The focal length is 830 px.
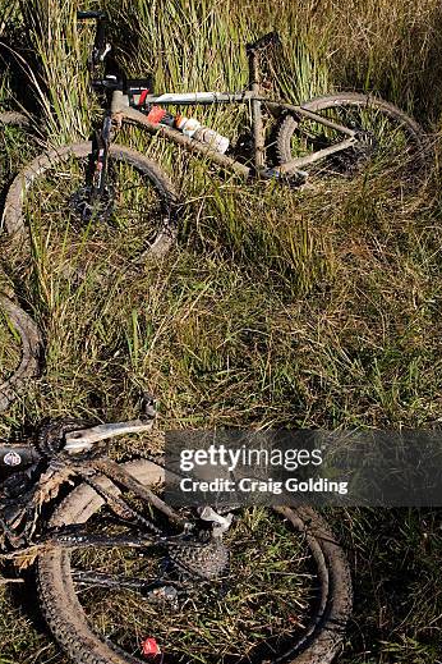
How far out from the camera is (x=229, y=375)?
360cm

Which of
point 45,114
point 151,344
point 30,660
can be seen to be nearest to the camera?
point 30,660

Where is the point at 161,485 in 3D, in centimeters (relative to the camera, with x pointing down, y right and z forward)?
(59, -23, 320)

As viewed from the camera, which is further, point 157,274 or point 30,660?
point 157,274

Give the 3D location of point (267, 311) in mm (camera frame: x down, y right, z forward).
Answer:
(-92, 211, 3773)

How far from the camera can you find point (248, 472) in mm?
3281

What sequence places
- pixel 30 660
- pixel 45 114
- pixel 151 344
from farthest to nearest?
pixel 45 114 > pixel 151 344 > pixel 30 660

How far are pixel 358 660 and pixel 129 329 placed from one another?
1.66 meters

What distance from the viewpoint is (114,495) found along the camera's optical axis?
294 centimetres

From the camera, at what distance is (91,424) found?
3.14 metres

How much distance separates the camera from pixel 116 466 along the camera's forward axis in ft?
9.81

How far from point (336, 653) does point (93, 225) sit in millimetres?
2388

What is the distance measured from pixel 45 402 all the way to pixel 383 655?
167cm

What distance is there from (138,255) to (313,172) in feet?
3.92

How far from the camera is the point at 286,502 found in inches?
124

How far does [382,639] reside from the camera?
2.80 m

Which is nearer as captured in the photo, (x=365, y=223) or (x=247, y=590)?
(x=247, y=590)

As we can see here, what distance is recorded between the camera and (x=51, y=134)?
14.8 feet

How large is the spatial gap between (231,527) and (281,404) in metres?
0.59

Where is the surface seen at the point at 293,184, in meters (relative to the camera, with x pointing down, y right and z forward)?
(-0.78, 0.38, 4.43)

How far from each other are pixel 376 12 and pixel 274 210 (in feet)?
6.58

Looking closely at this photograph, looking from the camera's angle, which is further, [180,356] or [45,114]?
[45,114]

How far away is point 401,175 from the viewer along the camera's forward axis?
4595 millimetres
